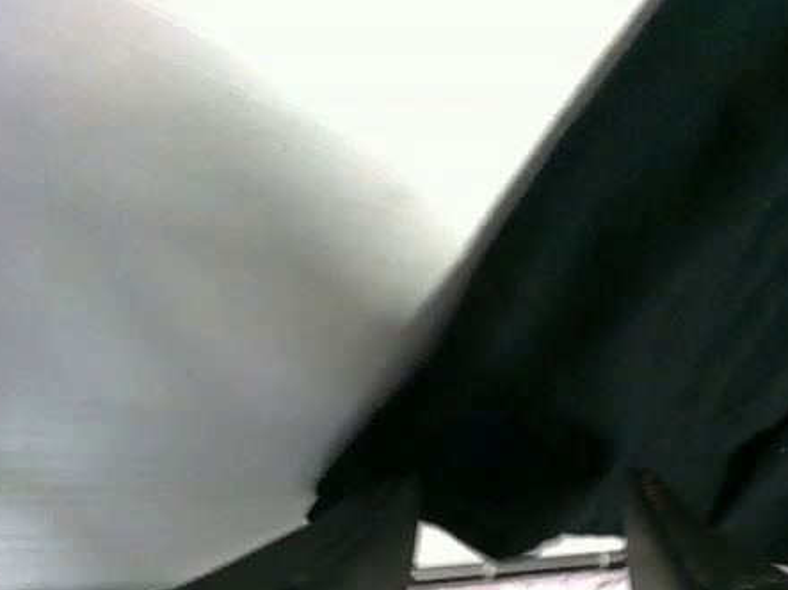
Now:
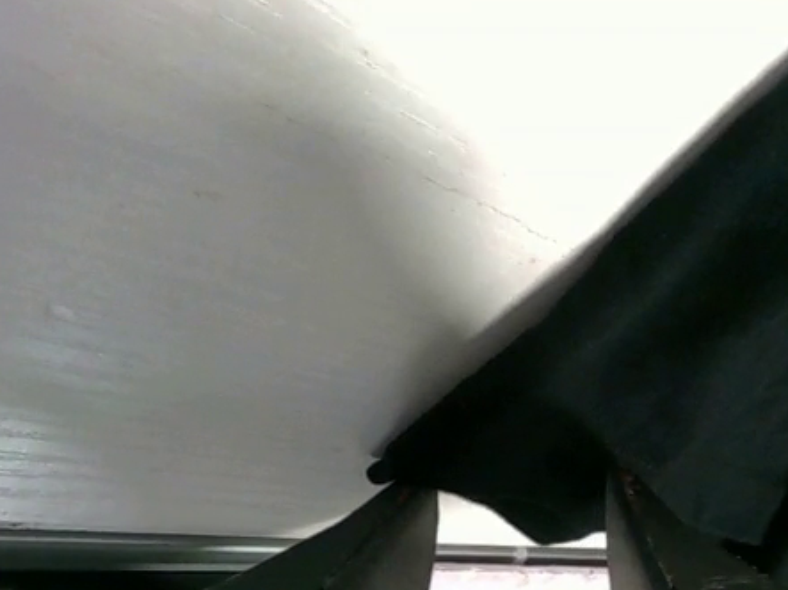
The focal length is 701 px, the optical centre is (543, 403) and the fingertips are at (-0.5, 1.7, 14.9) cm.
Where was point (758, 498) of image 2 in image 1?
[704, 486]
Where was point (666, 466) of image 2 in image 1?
[614, 464]
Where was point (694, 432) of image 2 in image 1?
[624, 430]
